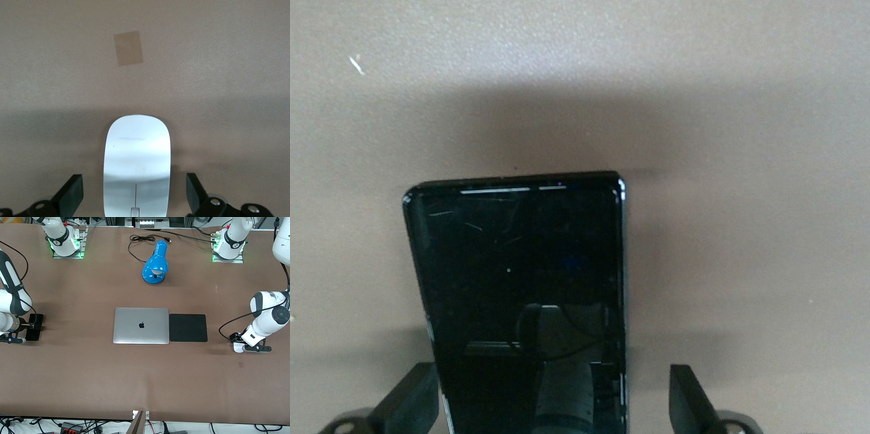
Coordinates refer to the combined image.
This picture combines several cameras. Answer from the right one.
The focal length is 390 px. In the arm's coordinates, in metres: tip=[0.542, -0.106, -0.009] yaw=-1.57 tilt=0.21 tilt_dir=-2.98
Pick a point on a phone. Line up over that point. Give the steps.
Phone: at (517, 320)
Spot straight below the gripper: (557, 372)
Gap right in the image ≈ -0.012 m
Gap up in the image ≈ 0.036 m
Image right, in the arm's axes = (cos(yaw), sin(yaw)) = (cos(-1.57), sin(-1.57)) = (0.001, -1.000)
Image up, in the arm's axes = (-sin(yaw), cos(yaw)) = (1.000, 0.001)
Move = gap right × image right + gap up × image up = -0.012 × (0.001, -1.000) + 0.036 × (1.000, 0.001) = (0.036, 0.012) m
Goal = tip + move = (0.542, -0.106) + (0.036, 0.012) = (0.578, -0.094) m
Distance to move = √(0.036² + 0.012²) = 0.038 m
Lined up to begin with (within 0.02 m)? 0.038 ≥ 0.02, so no
